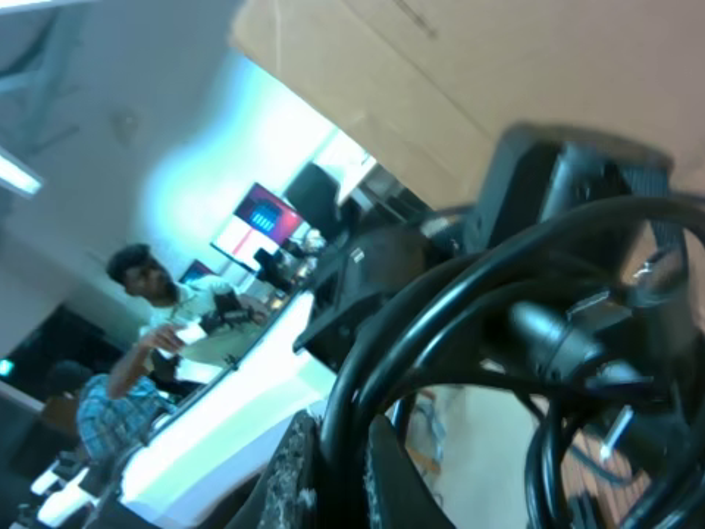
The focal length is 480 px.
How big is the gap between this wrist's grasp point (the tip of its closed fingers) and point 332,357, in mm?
135

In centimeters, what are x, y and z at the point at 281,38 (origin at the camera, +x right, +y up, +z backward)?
(-10.6, 33.9, -71.3)

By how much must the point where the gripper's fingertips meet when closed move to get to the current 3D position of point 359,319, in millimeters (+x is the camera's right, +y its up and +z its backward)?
(2, 9, -125)

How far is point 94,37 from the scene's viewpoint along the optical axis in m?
2.912

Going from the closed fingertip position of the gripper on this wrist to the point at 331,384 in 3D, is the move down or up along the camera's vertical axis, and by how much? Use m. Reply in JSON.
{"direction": "down", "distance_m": 0.025}

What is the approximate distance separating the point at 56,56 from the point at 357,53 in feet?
10.086

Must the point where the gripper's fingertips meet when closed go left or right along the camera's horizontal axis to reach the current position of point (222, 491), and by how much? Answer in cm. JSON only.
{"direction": "left", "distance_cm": 7.9}

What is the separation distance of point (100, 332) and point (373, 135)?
3491 mm

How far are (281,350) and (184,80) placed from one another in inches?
124.83

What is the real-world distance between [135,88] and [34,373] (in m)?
2.043

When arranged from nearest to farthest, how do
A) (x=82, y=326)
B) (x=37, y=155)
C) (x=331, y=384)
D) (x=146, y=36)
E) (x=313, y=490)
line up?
(x=313, y=490)
(x=331, y=384)
(x=146, y=36)
(x=37, y=155)
(x=82, y=326)

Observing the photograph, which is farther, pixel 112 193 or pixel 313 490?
pixel 112 193

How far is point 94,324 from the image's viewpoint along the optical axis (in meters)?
3.568

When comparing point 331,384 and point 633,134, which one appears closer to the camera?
point 331,384

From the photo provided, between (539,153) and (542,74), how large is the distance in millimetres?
603

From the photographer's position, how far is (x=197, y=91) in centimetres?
304.3

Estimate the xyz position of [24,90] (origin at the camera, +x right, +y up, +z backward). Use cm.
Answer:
(-208.8, 110.9, -302.1)

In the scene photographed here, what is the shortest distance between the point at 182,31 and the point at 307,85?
8.559 ft

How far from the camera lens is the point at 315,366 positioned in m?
0.233

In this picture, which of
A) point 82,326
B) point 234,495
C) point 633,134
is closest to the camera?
point 234,495

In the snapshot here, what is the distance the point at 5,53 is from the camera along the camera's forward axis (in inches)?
107.49

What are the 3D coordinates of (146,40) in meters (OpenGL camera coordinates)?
(-1.260, 1.371, -2.901)

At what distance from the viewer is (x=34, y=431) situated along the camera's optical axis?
9.307 feet

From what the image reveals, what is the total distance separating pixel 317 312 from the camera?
0.252 metres

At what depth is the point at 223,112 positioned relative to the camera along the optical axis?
311.2cm

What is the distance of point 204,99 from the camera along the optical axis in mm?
3064

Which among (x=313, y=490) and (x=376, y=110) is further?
(x=376, y=110)
